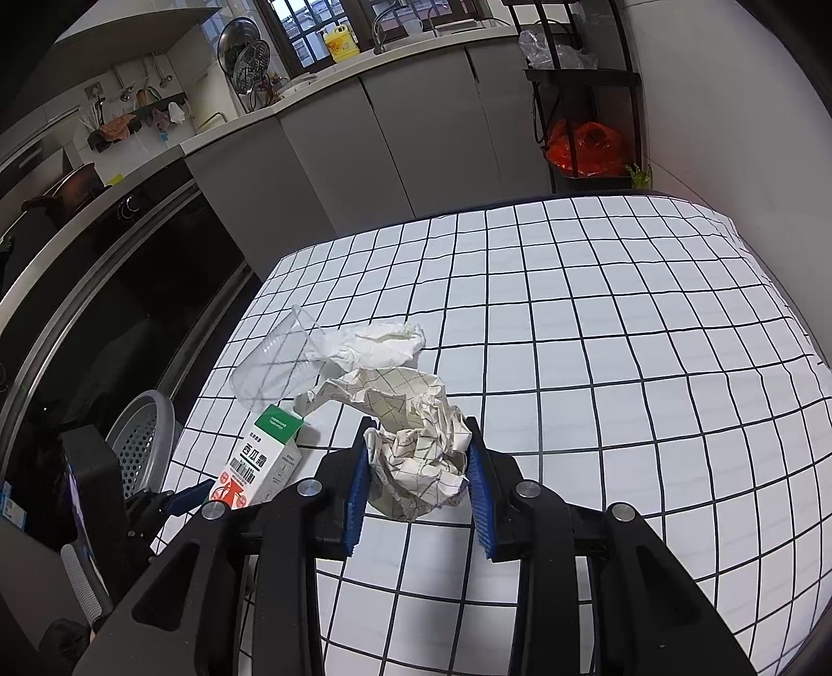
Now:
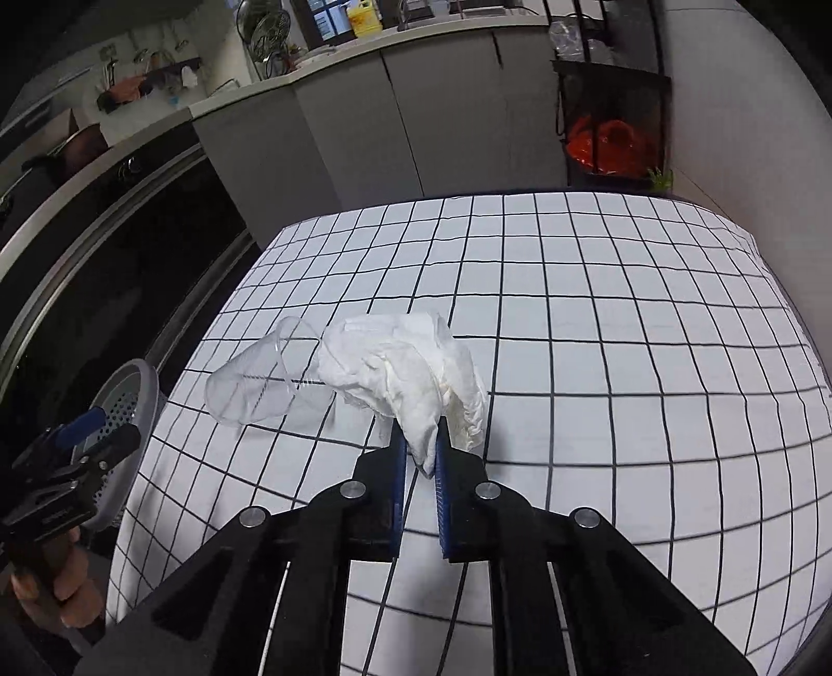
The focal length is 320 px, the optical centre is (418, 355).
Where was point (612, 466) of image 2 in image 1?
[599, 449]
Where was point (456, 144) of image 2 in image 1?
[440, 162]
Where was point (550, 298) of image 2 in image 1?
[532, 303]
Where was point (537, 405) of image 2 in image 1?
[525, 401]
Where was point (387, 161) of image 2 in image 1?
[376, 184]
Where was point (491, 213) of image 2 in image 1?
[475, 229]
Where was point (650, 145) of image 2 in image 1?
[626, 142]
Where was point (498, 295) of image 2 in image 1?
[484, 305]
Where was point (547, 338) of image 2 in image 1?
[531, 340]
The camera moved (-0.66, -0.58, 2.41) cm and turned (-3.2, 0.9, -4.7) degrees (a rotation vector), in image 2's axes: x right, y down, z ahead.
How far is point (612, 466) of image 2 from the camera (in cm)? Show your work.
In image 1: (599, 449)
Lens distortion: too large to triangulate
Depth by eye: about 15.2 cm
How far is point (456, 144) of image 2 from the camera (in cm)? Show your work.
In image 1: (440, 162)
Lens distortion: too large to triangulate
Depth by eye: about 91.1 cm
